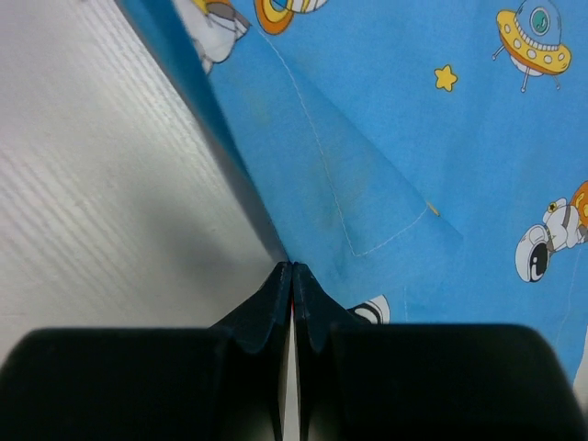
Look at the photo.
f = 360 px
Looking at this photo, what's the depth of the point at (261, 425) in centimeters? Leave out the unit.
6.3

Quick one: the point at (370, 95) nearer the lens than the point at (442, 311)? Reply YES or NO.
YES

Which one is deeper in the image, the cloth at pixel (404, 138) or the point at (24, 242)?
cloth at pixel (404, 138)

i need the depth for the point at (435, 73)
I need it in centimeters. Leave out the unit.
17.5

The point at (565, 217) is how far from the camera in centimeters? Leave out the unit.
22.9

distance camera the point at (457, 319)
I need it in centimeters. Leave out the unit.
20.7

